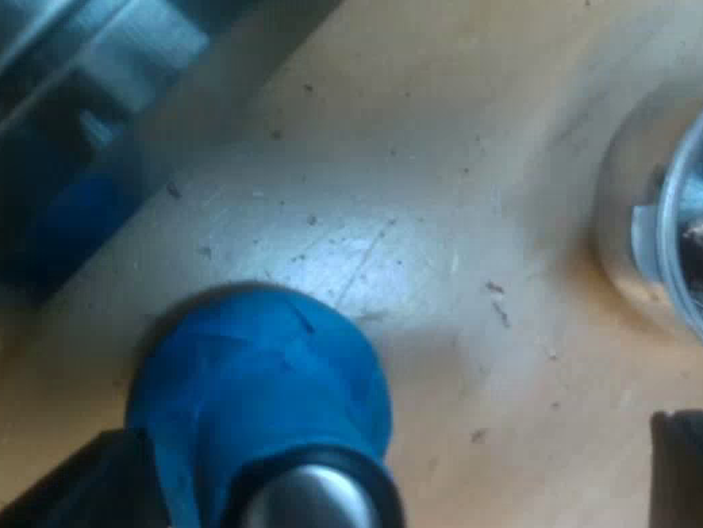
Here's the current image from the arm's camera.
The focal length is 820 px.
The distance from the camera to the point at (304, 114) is 6.4 inches.
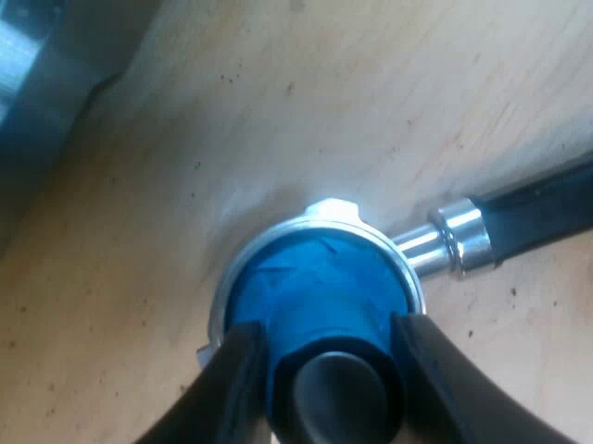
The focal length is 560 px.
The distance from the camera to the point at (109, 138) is 7.0 inches.
